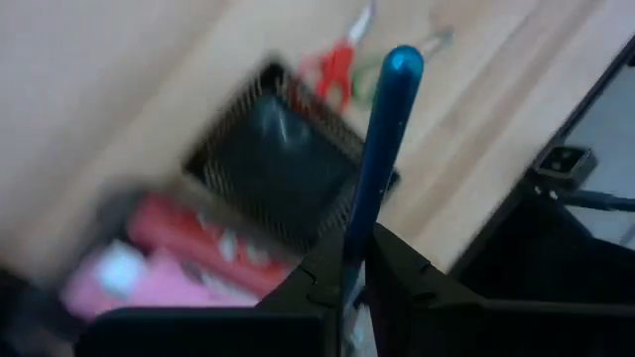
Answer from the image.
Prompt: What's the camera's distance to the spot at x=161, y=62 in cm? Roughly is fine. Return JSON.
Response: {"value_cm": 27}

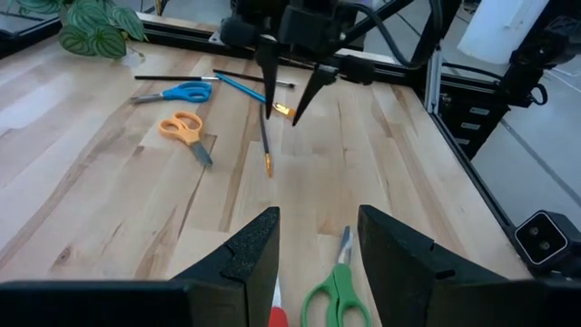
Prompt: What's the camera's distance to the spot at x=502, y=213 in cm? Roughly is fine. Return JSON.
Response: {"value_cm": 37}

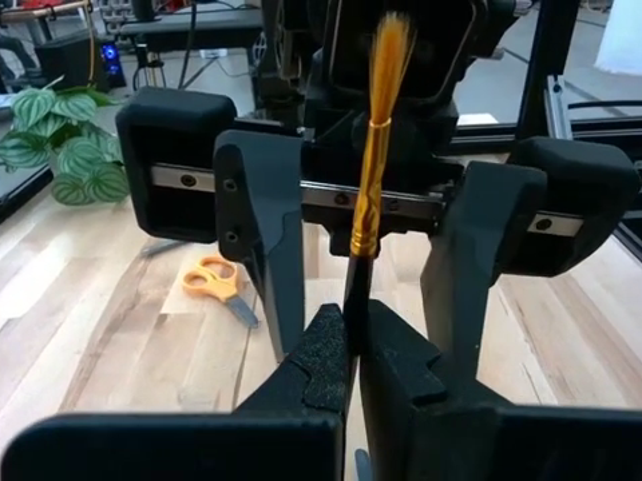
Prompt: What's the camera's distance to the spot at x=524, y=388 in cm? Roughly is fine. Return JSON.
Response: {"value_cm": 30}

